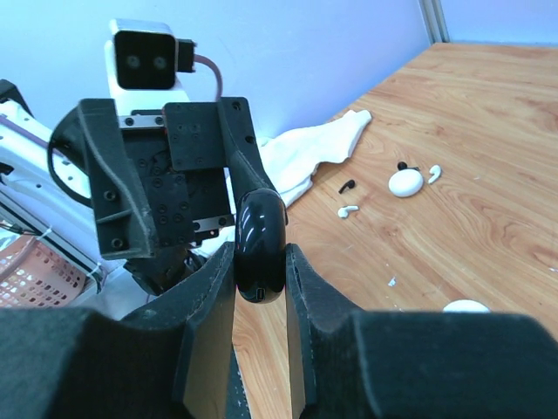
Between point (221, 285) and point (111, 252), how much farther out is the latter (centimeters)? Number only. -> 10.3
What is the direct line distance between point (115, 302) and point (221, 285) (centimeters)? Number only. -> 73.1
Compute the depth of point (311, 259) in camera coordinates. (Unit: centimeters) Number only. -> 51.5
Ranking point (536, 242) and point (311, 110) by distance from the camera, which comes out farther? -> point (311, 110)
